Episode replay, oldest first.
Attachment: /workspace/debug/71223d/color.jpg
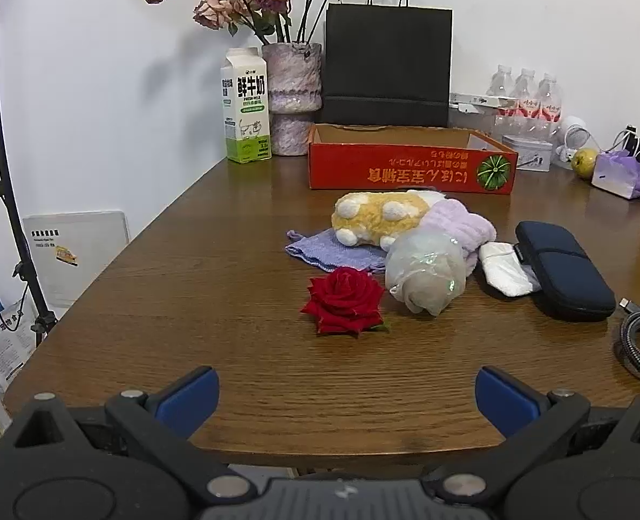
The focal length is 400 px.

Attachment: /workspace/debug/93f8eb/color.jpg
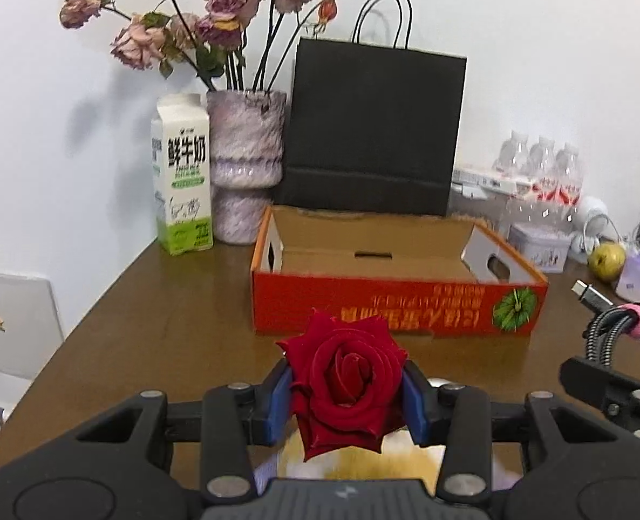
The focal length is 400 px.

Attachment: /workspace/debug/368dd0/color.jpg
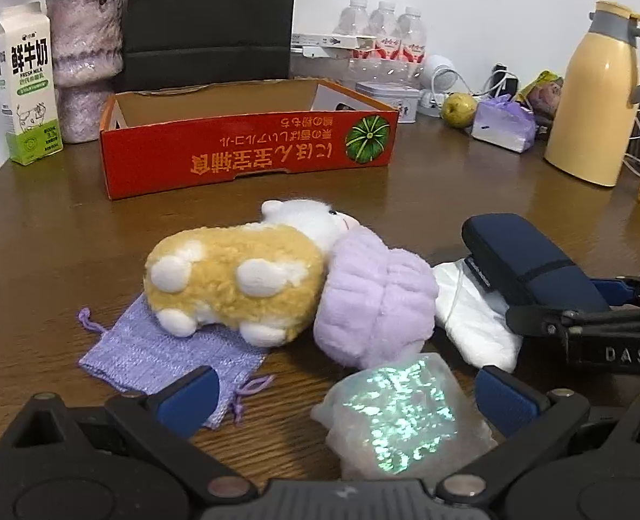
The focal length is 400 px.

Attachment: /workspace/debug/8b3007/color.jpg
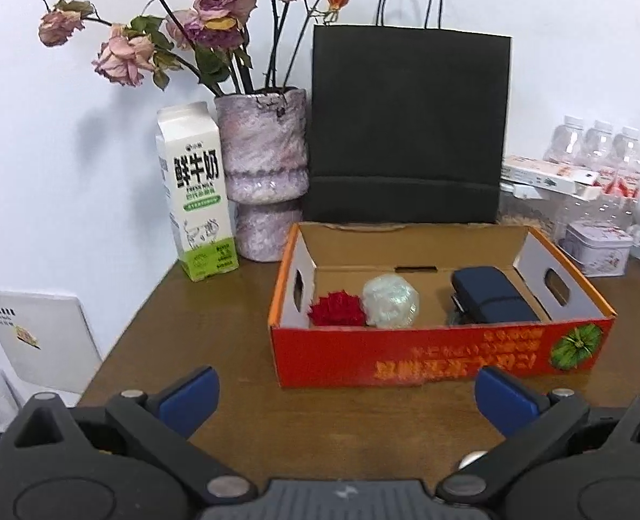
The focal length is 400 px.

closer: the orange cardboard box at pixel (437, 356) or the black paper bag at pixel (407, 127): orange cardboard box
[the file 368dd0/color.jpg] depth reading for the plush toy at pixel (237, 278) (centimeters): 18.7
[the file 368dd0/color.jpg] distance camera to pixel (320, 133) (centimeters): 42.0
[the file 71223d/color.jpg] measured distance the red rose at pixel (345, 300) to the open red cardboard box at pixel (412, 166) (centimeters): 36.5
